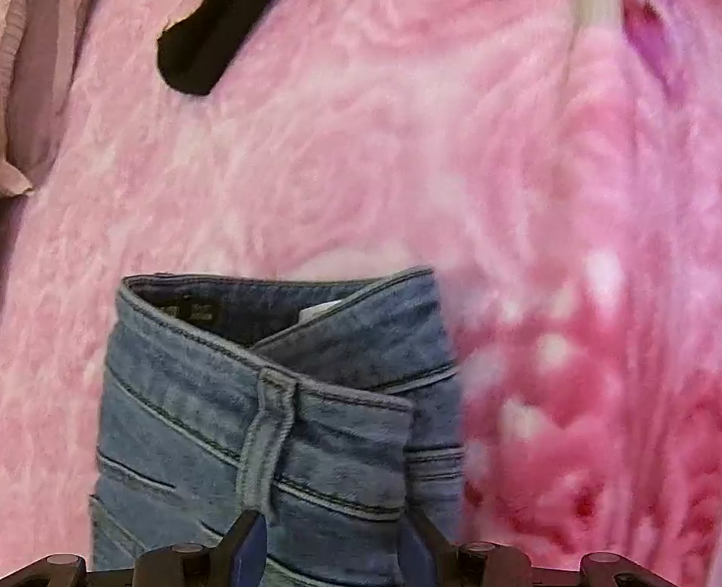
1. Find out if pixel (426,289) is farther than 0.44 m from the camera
nope
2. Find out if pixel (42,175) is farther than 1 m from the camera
nope
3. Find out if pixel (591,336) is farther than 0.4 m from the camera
nope
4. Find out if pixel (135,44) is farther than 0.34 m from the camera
yep
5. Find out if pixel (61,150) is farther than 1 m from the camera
nope
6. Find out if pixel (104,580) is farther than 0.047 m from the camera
yep
